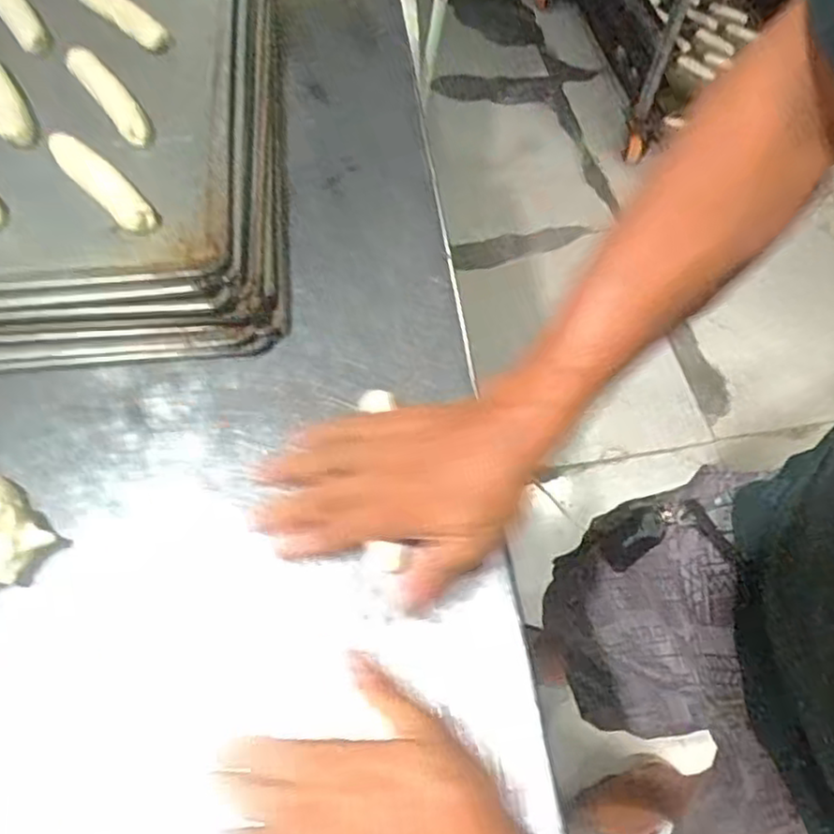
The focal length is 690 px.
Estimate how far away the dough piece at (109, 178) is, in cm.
45.5
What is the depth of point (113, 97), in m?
0.49
